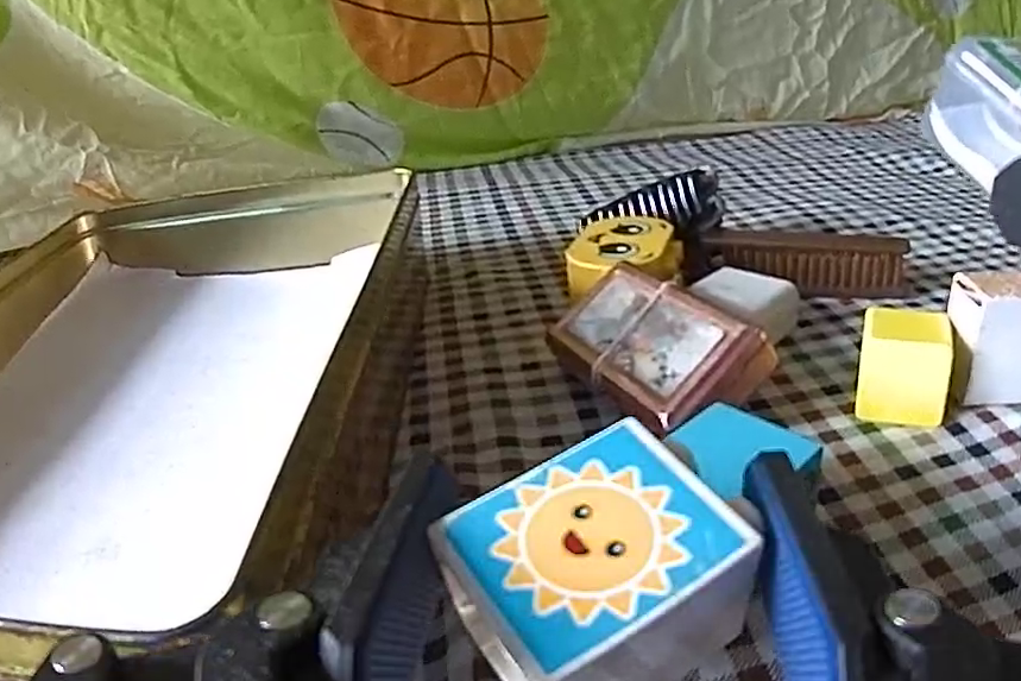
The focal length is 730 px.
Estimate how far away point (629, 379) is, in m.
0.215
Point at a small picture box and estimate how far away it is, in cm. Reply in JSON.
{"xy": [594, 575], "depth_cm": 9.1}
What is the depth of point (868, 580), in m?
0.083
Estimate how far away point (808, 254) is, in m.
0.300
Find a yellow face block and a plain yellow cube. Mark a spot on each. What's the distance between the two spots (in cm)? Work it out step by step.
Yellow face block: at (588, 264), depth ≈ 27.0 cm
Plain yellow cube: at (905, 366), depth ≈ 20.5 cm
Difference in the image plane ≈ 10.2 cm
Depth difference = 27.0 − 20.5 = 6.5 cm
Straight-line distance = √(difference in the image plane² + depth difference²) = √(10.2² + 6.5²) = 12.1 cm
